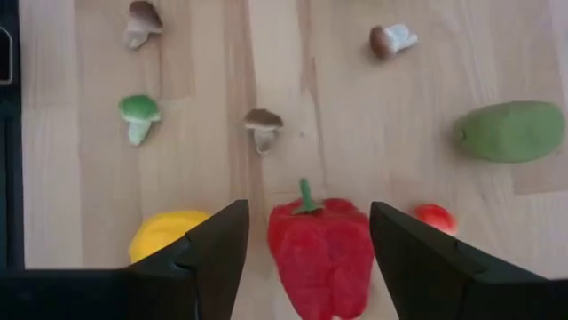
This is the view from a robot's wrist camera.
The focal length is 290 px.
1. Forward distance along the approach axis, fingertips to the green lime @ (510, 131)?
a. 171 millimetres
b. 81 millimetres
b. 81 millimetres
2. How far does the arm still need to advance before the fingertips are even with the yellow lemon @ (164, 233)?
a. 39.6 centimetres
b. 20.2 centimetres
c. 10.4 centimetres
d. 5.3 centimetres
d. 5.3 centimetres
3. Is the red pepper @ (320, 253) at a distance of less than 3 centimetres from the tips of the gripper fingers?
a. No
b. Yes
a. No
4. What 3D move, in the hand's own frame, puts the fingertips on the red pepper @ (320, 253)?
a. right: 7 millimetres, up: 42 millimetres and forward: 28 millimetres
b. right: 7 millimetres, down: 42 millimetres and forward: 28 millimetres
b. right: 7 millimetres, down: 42 millimetres and forward: 28 millimetres
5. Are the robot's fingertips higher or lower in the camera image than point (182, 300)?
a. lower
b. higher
b. higher
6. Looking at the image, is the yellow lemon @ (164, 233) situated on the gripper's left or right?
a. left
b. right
a. left
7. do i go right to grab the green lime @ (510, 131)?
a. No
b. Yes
b. Yes
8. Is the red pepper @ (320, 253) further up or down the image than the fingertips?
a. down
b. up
a. down
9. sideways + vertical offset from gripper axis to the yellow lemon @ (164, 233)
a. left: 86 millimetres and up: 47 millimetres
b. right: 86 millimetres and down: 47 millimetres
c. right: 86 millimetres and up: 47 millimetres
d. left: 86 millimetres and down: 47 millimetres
d. left: 86 millimetres and down: 47 millimetres
